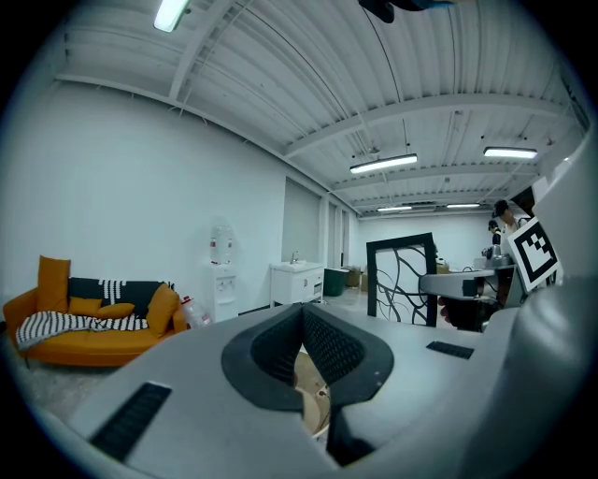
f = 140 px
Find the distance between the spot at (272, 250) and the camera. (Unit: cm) It's about 241.2 centimeters away.
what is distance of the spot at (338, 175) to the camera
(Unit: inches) Around 130.2 inches.
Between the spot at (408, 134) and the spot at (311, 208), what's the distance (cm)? Roughly 261.3 centimeters.
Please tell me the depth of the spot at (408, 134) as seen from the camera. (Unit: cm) 162.6 centimeters from the camera.
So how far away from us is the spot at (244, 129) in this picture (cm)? The camera is 169.5 centimeters from the spot at (244, 129).
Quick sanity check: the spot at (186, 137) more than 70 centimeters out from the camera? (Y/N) Y
